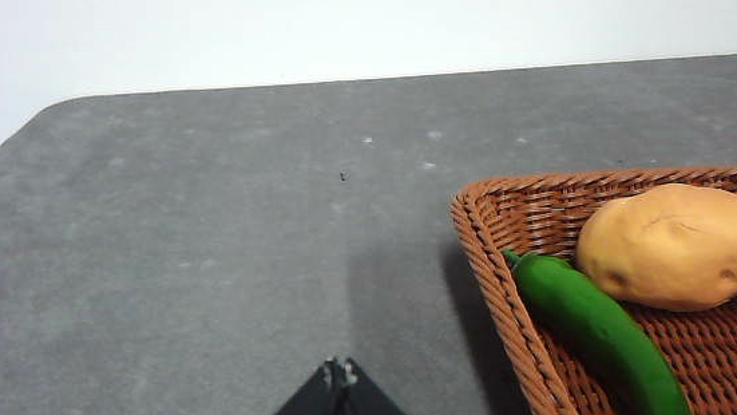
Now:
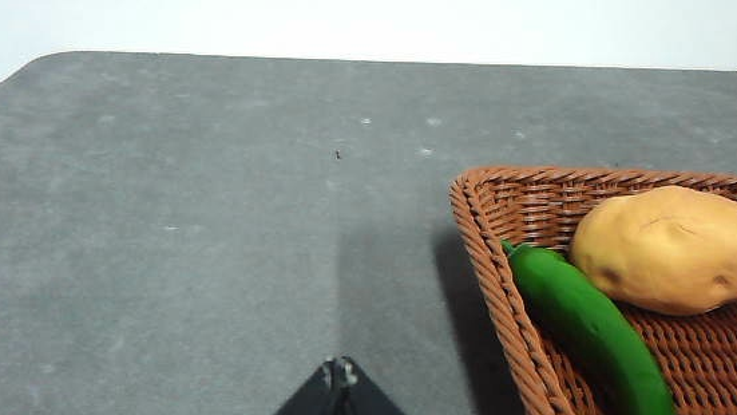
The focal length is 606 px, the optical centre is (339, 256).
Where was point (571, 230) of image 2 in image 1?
[576, 235]
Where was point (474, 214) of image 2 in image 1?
[475, 229]
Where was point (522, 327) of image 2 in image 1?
[528, 340]
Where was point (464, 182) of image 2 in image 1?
[465, 198]
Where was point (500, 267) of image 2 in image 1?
[504, 280]
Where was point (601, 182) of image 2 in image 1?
[601, 185]
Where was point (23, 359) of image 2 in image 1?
[52, 406]
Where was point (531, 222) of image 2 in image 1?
[535, 230]
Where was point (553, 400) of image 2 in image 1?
[562, 412]
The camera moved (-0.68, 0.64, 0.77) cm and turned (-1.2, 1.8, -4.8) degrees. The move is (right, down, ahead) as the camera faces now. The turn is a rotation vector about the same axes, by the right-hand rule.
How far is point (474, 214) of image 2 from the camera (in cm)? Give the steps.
In image 1: (475, 229)
Lens distortion: small
With the camera's turn undone = (475, 229) rotated by (1.2, -1.8, 4.8) degrees = (458, 227)
Disparity in x = 458 - 474 = -16 px
Pixels from centre = 458 - 339 = 119 px
Depth = (focal length * move right - pixels from centre * move ahead) / disparity = (606 * (-0.68) - 119 * 0.77) / (-16) = (-412.08 - 91.63) / (-16) = -503.71 / (-16) = 31.5 cm
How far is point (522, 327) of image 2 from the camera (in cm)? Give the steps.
In image 1: (528, 340)
Lens distortion: small
With the camera's turn undone = (528, 340) rotated by (1.2, -1.8, 4.8) degrees = (500, 341)
Disparity in x = 500 - 522 = -22 px
Pixels from centre = 500 - 339 = 161 px
Depth = (focal length * move right - pixels from centre * move ahead) / disparity = (606 * (-0.68) - 161 * 0.77) / (-22) = (-412.08 - 123.97) / (-22) = -536.05 / (-22) = 24.4 cm
